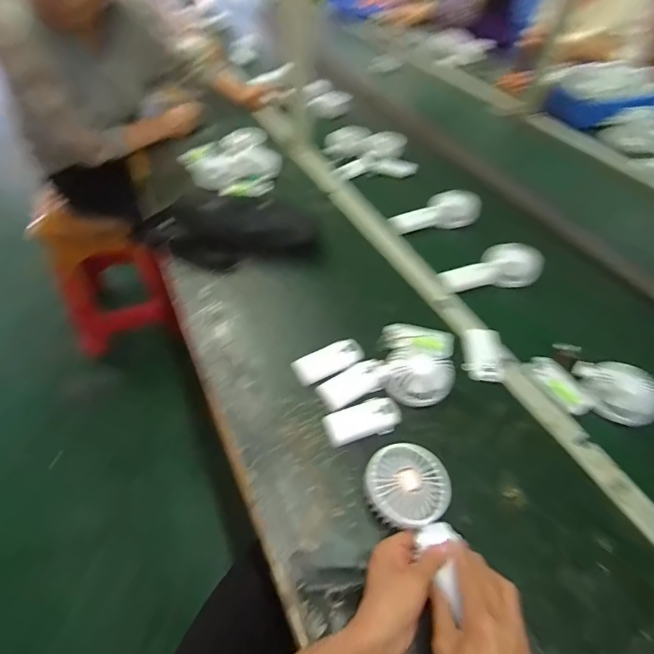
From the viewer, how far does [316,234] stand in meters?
0.73

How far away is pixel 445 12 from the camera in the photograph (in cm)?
191.7

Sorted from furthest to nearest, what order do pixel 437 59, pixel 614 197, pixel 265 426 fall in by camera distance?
pixel 437 59, pixel 614 197, pixel 265 426

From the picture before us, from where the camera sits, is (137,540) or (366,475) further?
(137,540)

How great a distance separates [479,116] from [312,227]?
1.16 m

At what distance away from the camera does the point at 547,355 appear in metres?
0.62

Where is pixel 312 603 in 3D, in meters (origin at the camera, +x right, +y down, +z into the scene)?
(-0.015, 0.285, 0.396)

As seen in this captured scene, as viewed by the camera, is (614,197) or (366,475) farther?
(614,197)

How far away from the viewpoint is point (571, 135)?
1274 mm

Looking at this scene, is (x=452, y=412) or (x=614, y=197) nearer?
(x=452, y=412)

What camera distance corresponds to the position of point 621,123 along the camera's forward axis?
119.9 centimetres

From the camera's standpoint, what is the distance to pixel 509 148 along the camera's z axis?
1.43 metres

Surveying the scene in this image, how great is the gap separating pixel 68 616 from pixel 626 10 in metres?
2.79

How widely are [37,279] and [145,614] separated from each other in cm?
139.4

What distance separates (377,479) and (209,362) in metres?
0.31

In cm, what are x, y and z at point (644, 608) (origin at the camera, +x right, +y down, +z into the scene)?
(33.0, 29.3, 40.0)

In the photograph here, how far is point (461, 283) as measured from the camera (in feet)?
2.36

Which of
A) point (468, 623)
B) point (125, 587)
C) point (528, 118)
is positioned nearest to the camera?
point (468, 623)

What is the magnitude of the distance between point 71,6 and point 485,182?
40.10 inches

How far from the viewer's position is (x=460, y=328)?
64.7 cm

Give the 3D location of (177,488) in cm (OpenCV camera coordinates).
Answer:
(-43.8, 47.4, 112.7)

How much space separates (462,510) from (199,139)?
1090 millimetres

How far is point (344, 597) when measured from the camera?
0.40 metres
